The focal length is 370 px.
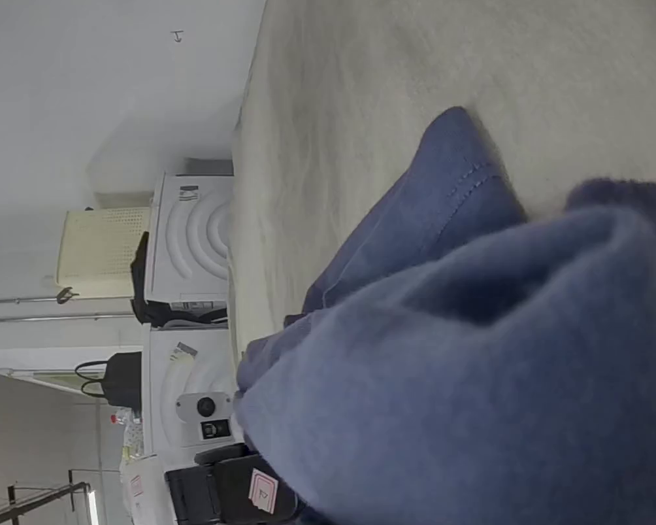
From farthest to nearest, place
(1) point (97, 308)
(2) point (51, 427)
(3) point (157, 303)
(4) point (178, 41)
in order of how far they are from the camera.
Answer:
1. (2) point (51, 427)
2. (1) point (97, 308)
3. (3) point (157, 303)
4. (4) point (178, 41)

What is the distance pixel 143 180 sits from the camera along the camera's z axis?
5.445 feet

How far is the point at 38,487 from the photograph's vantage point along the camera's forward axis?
2847mm

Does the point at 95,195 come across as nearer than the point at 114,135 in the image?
No

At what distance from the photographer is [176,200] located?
1434mm

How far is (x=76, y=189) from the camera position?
1.582 metres

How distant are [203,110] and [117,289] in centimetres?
87.8

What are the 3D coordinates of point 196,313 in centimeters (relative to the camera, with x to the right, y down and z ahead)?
(-49.8, 18.0, 135.0)

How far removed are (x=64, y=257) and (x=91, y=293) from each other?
0.724 feet

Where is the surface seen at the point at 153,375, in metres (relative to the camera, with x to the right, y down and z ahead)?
(-0.596, 0.357, 1.125)

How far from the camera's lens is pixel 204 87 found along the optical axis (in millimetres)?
1244

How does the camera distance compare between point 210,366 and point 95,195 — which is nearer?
point 210,366

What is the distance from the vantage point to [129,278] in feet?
4.903

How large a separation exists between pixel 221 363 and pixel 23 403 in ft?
13.286

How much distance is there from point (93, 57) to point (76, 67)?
8.0 cm

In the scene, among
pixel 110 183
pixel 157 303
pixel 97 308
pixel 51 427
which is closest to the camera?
pixel 157 303

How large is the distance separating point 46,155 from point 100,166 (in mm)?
265

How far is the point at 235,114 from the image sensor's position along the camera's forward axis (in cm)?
139.0

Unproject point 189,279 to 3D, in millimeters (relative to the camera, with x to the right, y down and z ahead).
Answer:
(-504, 48, 1306)

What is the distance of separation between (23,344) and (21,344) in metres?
0.015

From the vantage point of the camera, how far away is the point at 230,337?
1.158 meters

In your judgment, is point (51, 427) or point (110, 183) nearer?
point (110, 183)

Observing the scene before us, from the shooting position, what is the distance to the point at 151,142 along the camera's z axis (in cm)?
144.4
